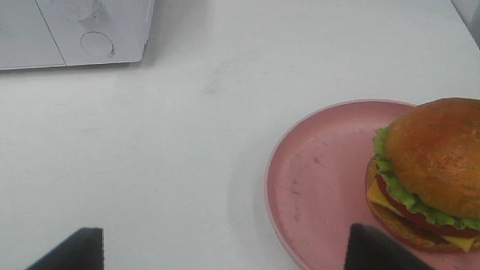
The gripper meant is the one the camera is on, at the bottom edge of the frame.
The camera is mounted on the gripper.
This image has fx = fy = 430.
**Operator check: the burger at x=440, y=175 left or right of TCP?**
Right.

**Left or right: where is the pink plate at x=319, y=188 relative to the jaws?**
Right.

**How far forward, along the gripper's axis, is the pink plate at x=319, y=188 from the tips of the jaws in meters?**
0.255m.

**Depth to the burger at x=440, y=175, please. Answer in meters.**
0.301m.

